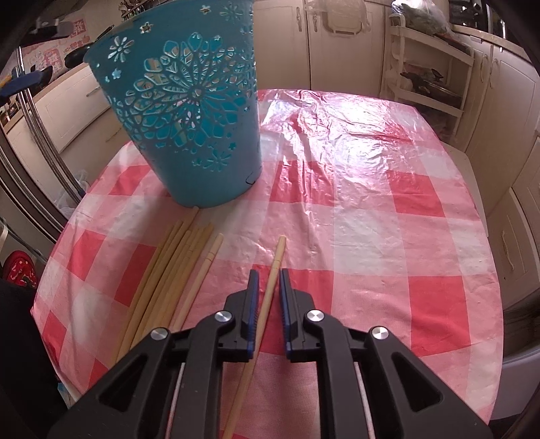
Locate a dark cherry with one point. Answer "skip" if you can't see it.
skip

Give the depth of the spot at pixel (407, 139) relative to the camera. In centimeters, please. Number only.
21.8

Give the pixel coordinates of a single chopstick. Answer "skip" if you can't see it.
(270, 287)

